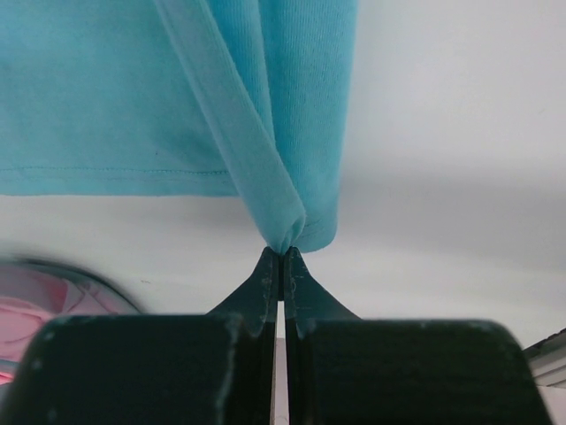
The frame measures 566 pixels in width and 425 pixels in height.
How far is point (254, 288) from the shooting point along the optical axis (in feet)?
0.32

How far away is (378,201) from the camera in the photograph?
16.9 cm

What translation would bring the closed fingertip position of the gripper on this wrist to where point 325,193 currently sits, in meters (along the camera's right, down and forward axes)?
(0.020, -0.027, 0.006)

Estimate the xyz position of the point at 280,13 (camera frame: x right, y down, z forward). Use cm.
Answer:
(-0.2, -6.1, 10.5)

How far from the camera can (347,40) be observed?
10.8 centimetres

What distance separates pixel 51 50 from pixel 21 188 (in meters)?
0.10

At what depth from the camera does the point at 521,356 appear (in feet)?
0.11

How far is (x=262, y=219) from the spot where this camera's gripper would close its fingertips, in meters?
0.02

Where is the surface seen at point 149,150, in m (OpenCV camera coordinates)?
(-0.062, -0.029, 0.157)

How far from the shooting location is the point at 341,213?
0.18 m

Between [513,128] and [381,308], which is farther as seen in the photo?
[381,308]

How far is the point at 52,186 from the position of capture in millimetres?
183

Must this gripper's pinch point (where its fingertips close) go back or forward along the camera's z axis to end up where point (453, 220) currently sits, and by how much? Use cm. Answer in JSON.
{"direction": "forward", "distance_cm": 2.5}

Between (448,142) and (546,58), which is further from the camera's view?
(448,142)

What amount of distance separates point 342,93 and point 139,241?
164 millimetres

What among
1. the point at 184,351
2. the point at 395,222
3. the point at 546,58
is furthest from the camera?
the point at 395,222

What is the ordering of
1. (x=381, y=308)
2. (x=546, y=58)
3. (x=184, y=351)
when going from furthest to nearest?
(x=381, y=308) > (x=546, y=58) > (x=184, y=351)

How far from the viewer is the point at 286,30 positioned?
108 millimetres

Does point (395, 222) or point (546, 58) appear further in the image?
point (395, 222)

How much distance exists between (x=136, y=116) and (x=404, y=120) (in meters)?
0.11

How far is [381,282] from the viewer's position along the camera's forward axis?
0.766 ft

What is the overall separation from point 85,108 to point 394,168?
132 millimetres

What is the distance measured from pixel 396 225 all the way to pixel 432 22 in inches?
4.05

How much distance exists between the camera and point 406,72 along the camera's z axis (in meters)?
0.12

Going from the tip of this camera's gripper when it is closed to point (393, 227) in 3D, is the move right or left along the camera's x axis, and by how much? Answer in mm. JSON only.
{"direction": "right", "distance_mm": 59}

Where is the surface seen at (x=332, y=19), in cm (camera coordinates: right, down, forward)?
(1.4, -5.9, 10.4)
